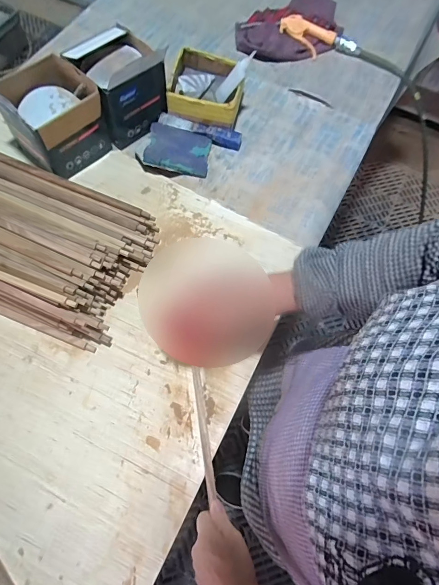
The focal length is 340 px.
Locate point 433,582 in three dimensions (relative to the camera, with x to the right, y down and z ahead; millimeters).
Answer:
(101, 138, 145)

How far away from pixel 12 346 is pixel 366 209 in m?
1.507

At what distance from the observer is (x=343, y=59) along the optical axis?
85.5cm

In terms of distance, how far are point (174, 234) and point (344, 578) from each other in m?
0.539

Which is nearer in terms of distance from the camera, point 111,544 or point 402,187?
point 111,544

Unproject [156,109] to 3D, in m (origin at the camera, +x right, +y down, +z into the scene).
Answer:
(-0.122, -0.349, 0.708)

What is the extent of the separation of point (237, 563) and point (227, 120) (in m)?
0.728

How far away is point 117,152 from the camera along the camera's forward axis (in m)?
0.690

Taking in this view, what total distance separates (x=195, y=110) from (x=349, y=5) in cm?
53.1

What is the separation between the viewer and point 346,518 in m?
0.191

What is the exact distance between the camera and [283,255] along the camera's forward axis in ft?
2.003

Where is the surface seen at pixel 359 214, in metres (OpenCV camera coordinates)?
(0.619, -0.331, 1.562)

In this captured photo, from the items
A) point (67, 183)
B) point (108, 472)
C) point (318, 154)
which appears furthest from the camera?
point (318, 154)

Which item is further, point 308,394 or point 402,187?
point 402,187

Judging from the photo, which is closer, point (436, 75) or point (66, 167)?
point (66, 167)

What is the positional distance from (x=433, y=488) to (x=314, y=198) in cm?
59.8

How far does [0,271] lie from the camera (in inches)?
19.82

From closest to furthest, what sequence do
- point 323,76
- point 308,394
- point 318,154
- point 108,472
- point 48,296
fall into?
point 308,394, point 108,472, point 48,296, point 318,154, point 323,76

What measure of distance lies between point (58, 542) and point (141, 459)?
0.139 m

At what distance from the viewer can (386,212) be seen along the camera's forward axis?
1564 mm

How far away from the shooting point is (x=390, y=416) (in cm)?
19.2

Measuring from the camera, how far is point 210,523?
1.291ft

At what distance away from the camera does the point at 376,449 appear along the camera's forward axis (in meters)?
0.186
